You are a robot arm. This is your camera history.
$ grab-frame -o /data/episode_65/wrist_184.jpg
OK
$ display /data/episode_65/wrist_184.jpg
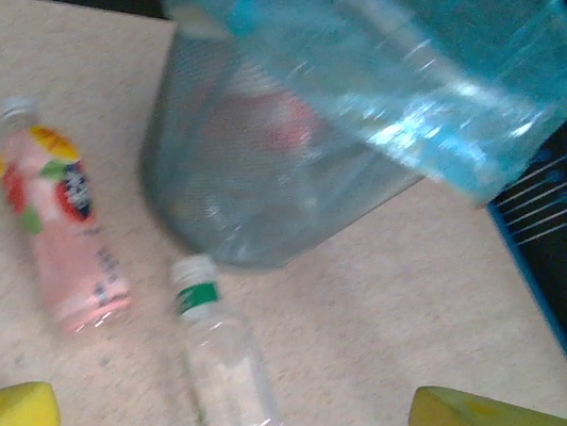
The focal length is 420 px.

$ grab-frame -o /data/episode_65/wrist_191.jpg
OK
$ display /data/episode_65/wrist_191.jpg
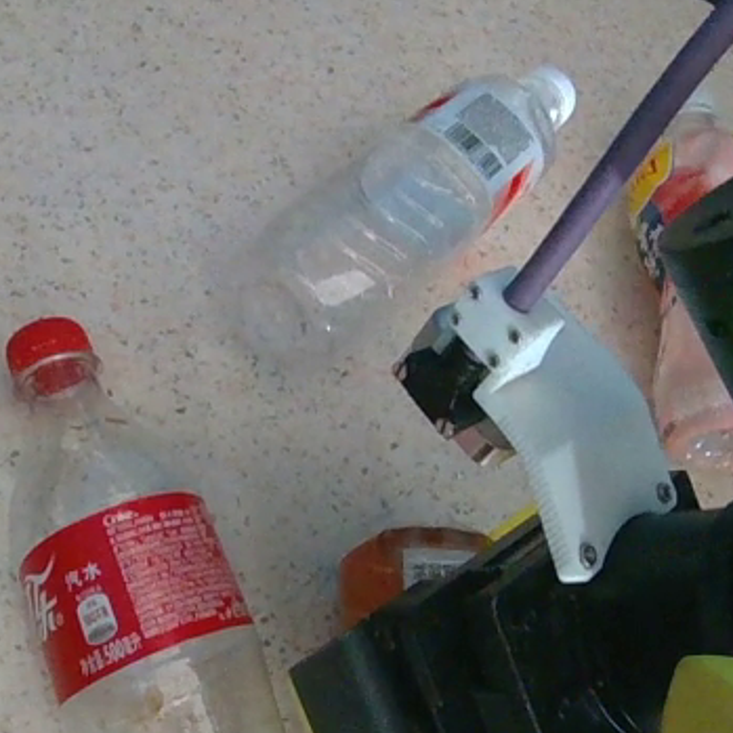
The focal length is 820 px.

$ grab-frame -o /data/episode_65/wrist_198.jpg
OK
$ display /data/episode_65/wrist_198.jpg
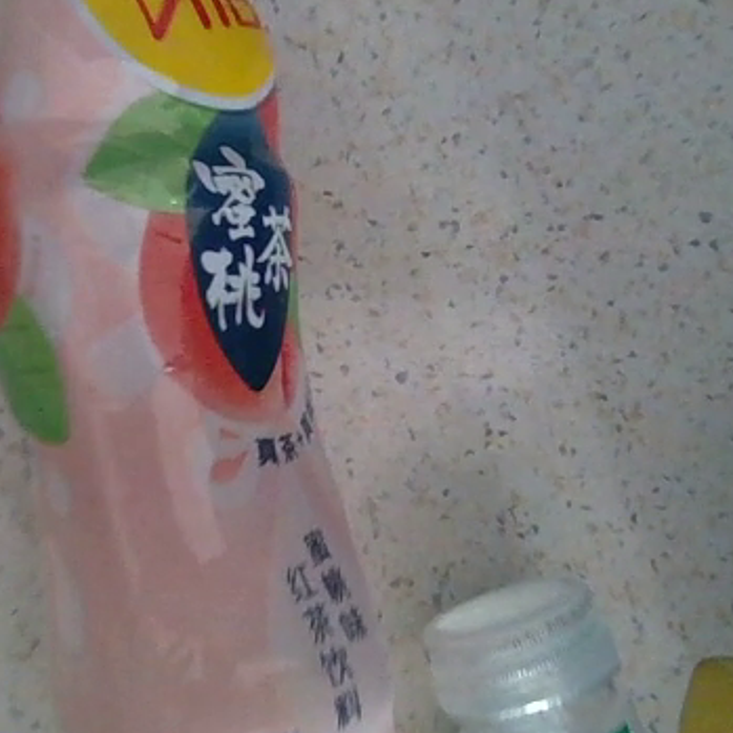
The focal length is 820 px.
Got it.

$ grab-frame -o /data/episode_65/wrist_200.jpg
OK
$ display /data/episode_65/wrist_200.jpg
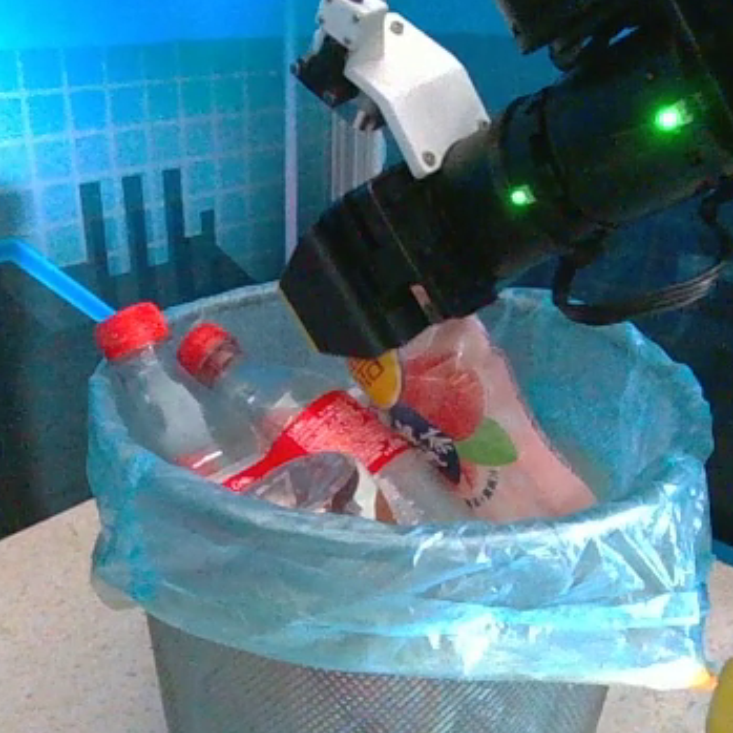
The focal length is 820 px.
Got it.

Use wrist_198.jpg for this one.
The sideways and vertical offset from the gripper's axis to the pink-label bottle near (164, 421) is 0.02 metres to the left and 0.01 metres up.
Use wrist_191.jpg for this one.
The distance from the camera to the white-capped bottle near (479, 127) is 0.36 metres.
